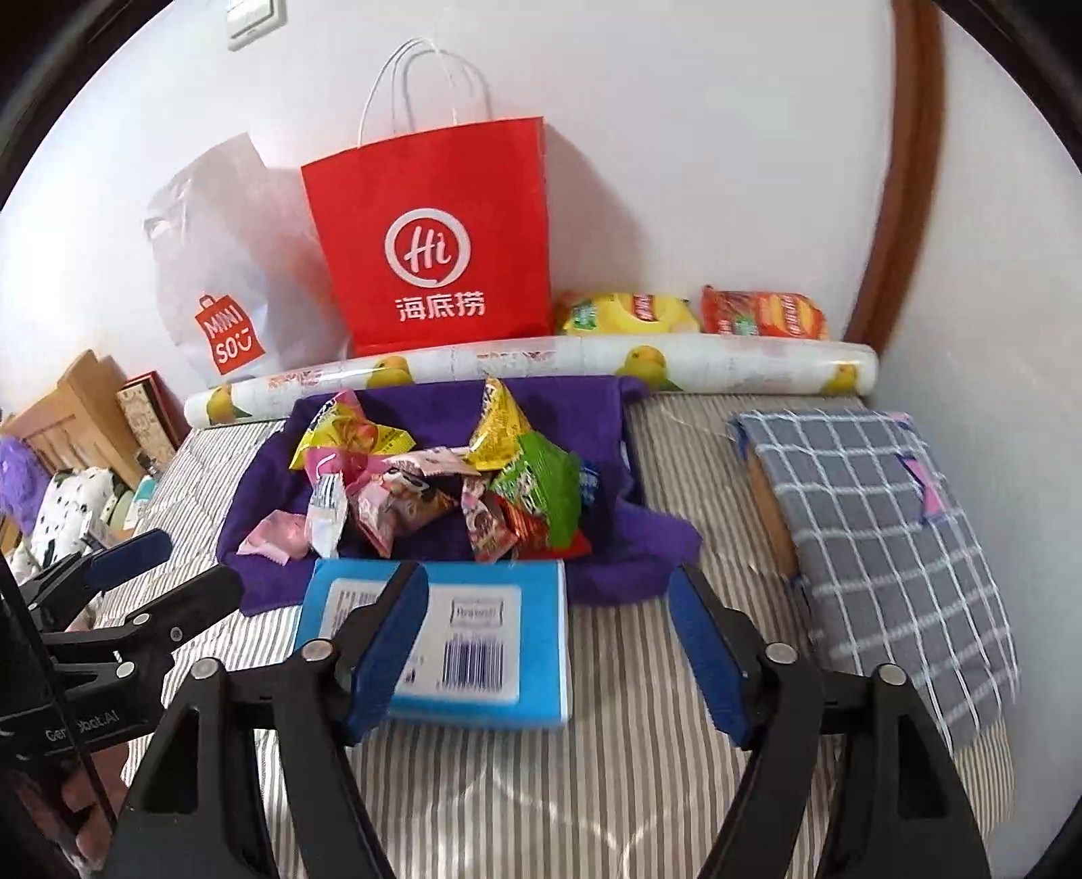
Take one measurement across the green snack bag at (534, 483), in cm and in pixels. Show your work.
Real span ≈ 5.9 cm
Edge pixels: (506, 466), (580, 511)
Apparent span = √((580 − 506)² + (511 − 466)²) = 87 px
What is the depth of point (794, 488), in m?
0.27
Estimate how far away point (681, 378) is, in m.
0.39
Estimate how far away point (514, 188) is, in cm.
30.7
